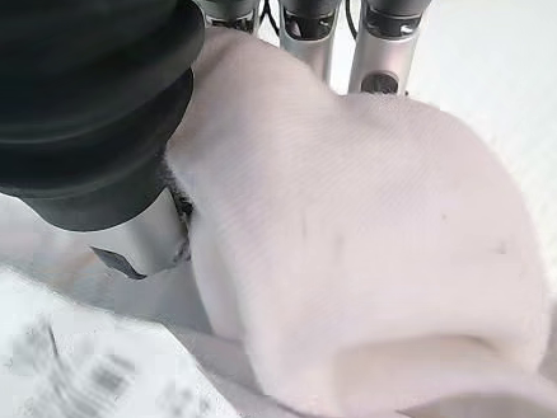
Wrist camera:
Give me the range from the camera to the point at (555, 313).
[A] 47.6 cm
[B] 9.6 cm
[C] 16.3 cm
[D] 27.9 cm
[C]

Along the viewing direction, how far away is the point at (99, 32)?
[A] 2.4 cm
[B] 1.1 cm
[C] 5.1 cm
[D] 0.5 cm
[C]

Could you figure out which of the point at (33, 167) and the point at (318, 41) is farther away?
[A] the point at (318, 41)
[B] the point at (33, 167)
[A]

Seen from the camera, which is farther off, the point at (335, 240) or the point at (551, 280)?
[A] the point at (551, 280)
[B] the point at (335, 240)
[A]

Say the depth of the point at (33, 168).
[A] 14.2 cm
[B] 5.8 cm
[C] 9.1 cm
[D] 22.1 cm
[B]

